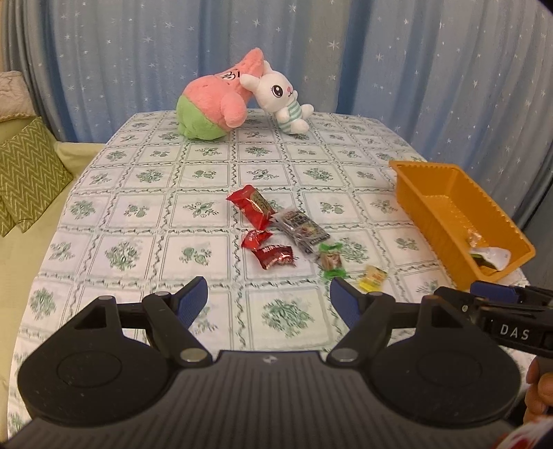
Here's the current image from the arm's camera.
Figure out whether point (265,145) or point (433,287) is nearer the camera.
point (433,287)
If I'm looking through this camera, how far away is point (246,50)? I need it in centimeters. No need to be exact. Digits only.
69
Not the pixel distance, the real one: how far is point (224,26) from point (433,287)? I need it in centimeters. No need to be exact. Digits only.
91
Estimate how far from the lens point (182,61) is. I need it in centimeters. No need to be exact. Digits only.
74
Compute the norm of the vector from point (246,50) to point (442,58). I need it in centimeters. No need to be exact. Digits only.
67
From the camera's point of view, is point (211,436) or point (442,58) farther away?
point (442,58)
